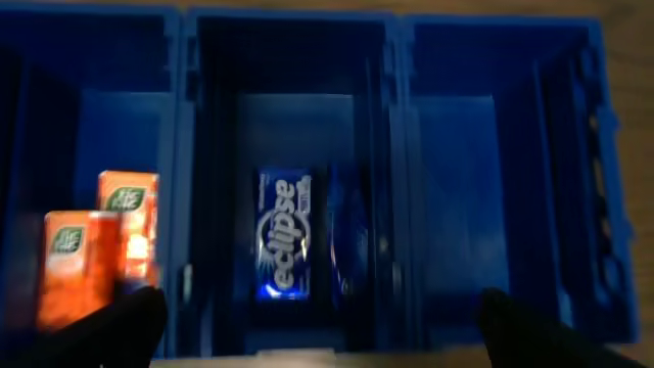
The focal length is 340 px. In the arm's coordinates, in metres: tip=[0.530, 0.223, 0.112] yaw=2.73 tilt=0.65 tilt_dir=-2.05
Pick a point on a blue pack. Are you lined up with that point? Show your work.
Blue pack: pixel (283, 235)
Where the gripper would land, going straight down: (318, 265)
Error right in the image ≈ -0.020 m
Error up in the image ≈ 0.016 m
Image right, in the arm's axes = (cos(yaw), sin(yaw)) = (cos(2.73), sin(2.73)) = (-0.916, 0.400)
Image up, in the arm's axes = (-sin(yaw), cos(yaw)) = (-0.400, -0.916)
Move = error right * image right + error up * image up = -0.020 * (-0.916, 0.400) + 0.016 * (-0.400, -0.916) = (0.012, -0.023) m
Target = tip + move = (0.530, 0.223) + (0.012, -0.023) = (0.542, 0.200) m
Distance to move = sqrt(0.012^2 + (-0.023)^2) = 0.026 m
Lined up (within 0.02 m)? 0.026 >= 0.02, so no
